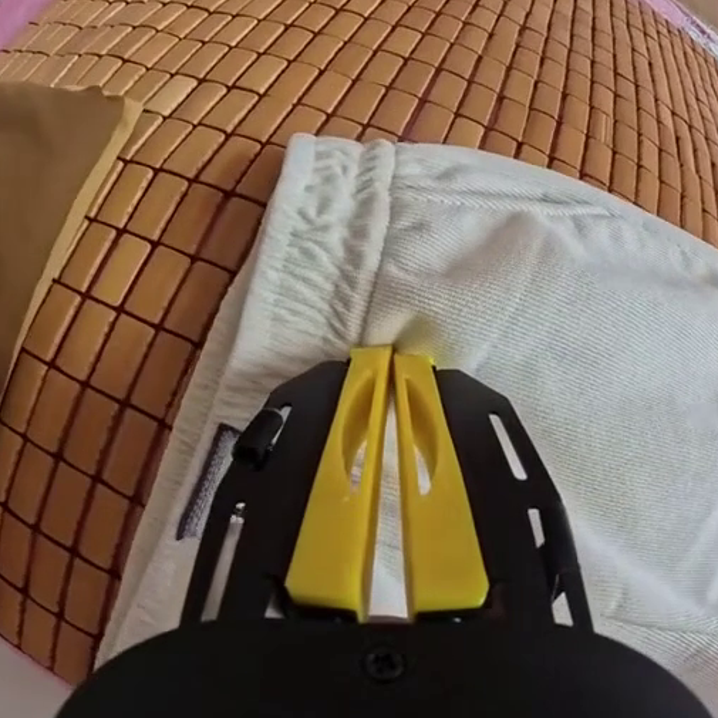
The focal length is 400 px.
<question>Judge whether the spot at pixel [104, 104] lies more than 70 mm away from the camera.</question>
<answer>Yes</answer>
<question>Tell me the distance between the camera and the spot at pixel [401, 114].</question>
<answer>~217 mm</answer>
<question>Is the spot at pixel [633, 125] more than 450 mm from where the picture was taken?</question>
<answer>No</answer>
